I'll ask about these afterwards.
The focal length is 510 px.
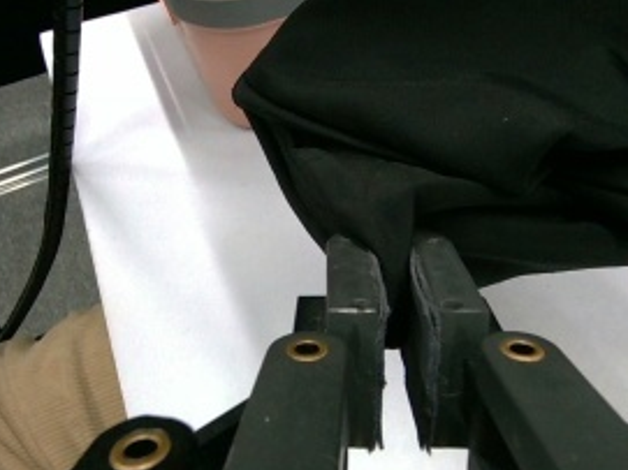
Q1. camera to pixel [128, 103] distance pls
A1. 13 inches.

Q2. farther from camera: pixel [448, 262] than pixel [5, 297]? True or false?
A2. False.

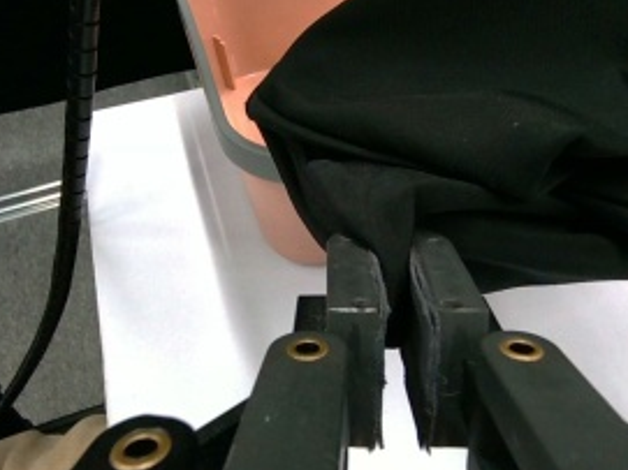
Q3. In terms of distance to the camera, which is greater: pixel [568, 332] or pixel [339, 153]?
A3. Pixel [568, 332].

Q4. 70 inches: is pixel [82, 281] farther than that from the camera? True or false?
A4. False.

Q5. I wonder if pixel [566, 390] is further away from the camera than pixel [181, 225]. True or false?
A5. False.

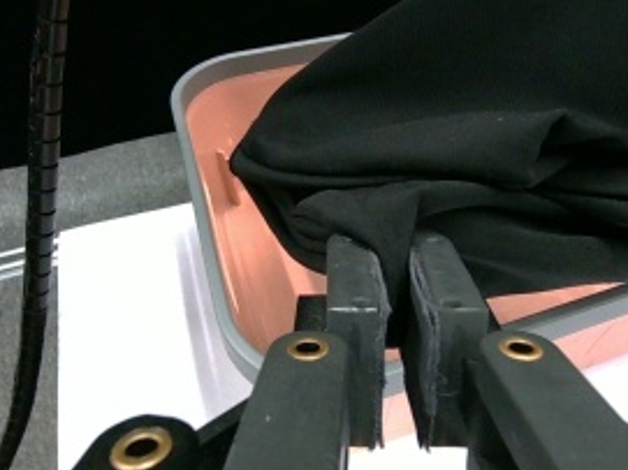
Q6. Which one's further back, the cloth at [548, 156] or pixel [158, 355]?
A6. Pixel [158, 355].

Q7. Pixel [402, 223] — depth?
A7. 4 inches.

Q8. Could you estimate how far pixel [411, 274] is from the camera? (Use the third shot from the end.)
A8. 4 inches.

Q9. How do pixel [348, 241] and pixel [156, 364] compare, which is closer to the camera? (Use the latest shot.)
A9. Pixel [348, 241].

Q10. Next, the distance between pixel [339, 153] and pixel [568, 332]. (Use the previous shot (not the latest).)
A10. 7 inches.

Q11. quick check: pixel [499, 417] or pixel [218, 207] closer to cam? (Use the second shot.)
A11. Pixel [499, 417].

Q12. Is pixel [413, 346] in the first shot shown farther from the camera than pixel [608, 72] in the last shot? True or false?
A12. False.

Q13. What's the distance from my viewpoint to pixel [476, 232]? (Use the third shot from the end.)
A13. 5 inches.

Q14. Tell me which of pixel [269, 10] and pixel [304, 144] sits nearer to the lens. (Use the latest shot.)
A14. Pixel [304, 144].

